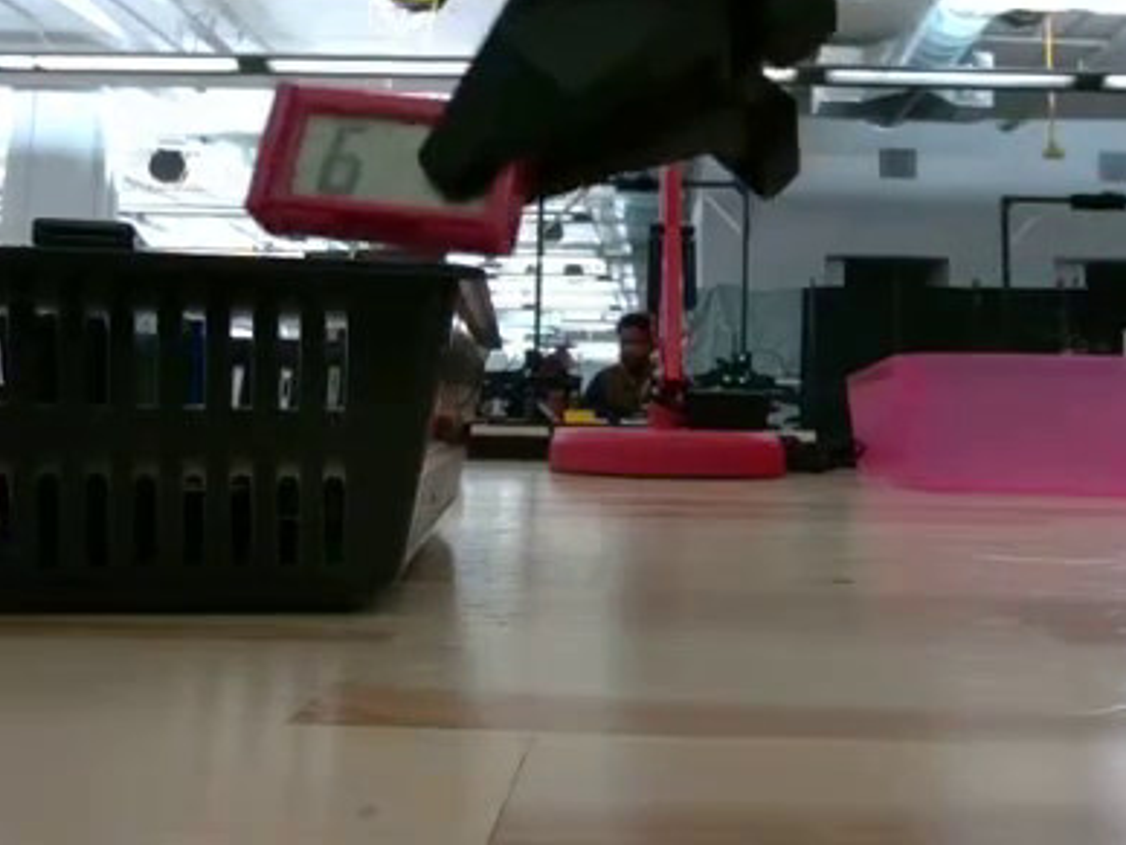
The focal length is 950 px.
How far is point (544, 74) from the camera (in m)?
0.212
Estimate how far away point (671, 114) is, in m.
0.241
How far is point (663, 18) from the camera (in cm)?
20.0
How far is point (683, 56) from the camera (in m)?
0.213
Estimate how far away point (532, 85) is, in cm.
21.3
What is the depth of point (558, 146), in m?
0.239
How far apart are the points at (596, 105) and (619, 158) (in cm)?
2.6
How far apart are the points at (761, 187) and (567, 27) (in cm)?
9.8
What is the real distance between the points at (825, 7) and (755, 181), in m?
0.062
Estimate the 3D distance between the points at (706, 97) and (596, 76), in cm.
4.4
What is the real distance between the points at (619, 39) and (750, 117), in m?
0.107
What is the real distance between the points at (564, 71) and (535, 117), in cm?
1.2
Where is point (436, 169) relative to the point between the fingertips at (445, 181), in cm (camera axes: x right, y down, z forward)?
0.0, -0.1, -1.1
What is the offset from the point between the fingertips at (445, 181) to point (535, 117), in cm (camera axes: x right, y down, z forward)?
2.4, -1.2, -1.9
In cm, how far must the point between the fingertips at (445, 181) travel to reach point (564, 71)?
4.3
